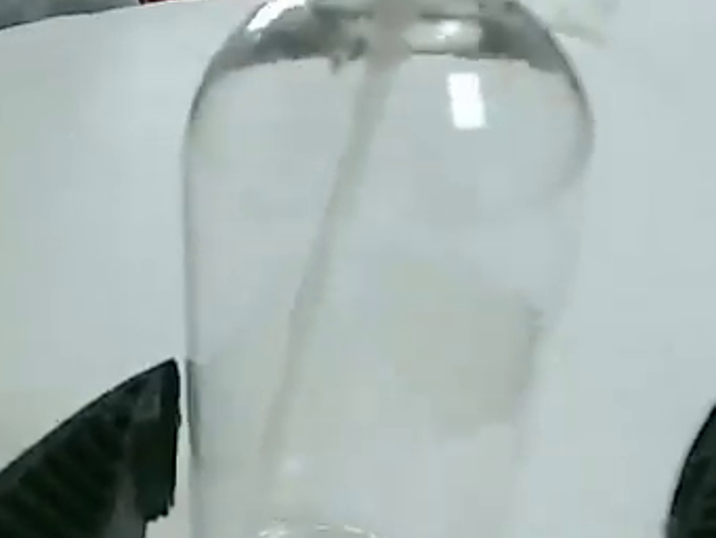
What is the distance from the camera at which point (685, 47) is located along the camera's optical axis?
399mm

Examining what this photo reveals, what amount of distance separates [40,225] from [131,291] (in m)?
0.039

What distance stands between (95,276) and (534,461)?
11.4cm

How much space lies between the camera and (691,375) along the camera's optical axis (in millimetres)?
225

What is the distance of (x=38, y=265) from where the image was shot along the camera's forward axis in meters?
0.234

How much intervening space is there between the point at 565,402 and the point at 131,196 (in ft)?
0.435

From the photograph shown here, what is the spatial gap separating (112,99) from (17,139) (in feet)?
0.133

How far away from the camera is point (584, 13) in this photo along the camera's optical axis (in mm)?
418

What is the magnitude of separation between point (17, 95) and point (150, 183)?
0.073 m

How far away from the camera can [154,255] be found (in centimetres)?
24.4

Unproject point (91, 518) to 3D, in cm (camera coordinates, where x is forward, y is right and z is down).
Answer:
(10.0, -2.9, 2.7)

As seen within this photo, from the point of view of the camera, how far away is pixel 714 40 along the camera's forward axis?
1.331ft

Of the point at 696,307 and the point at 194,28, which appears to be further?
the point at 194,28

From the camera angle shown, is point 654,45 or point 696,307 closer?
point 696,307

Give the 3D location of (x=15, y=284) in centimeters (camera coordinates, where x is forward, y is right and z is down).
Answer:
(22.6, -8.4, 0.4)

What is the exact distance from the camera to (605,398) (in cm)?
21.4

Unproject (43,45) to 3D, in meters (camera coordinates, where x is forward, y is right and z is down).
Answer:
(0.348, -0.118, -0.084)

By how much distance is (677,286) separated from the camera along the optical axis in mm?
254

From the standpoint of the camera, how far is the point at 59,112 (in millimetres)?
305
